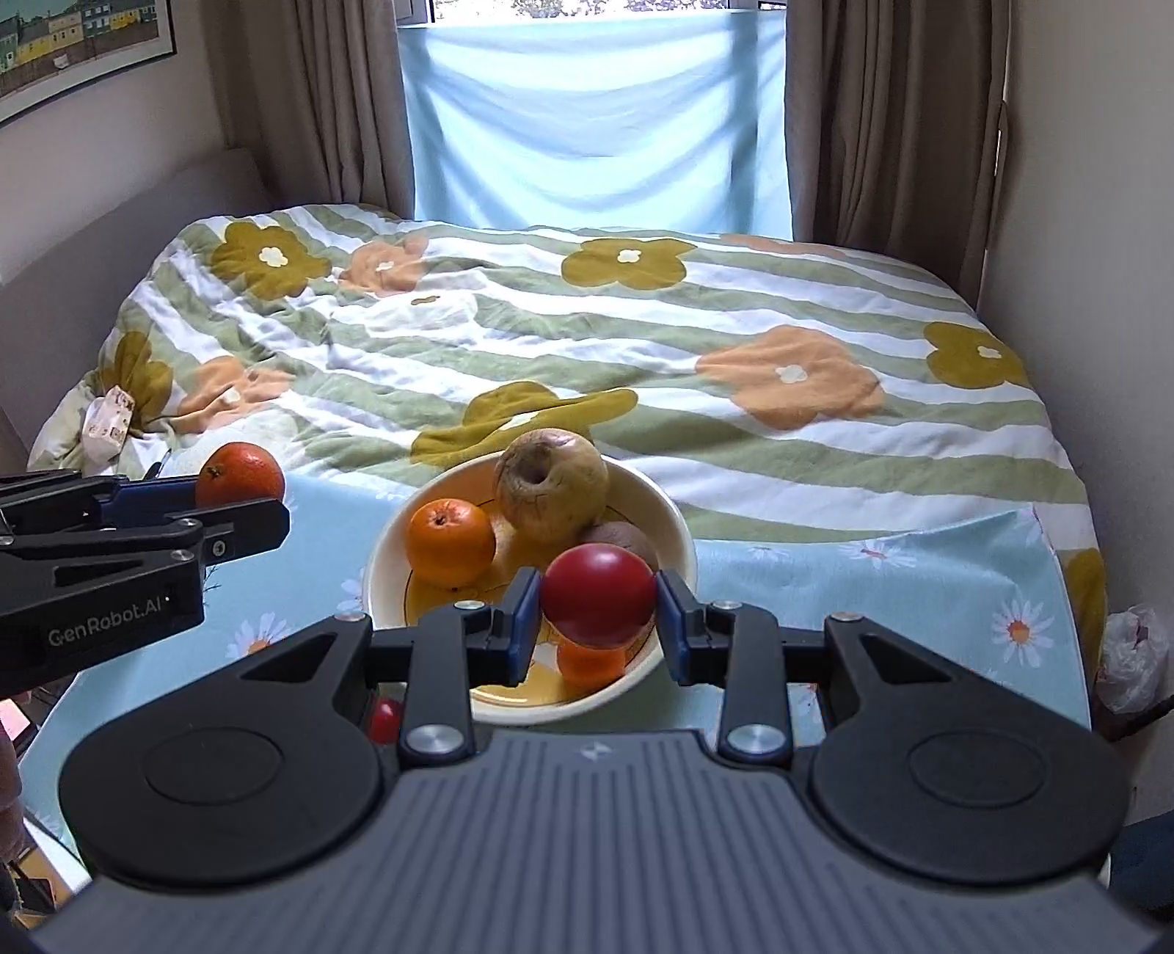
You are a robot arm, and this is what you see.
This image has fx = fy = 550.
Input: A rope from the camera is just long enough to reach the smooth red ball-shaped fruit at (596, 594). Would it reach the wrinkly brownish apple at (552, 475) too?
Output: no
Input: In a depth visualization where nearer surfaces are drawn brighter, which would appear darker, the wrinkly brownish apple or the smooth red ball-shaped fruit at (596, 594)?
Output: the wrinkly brownish apple
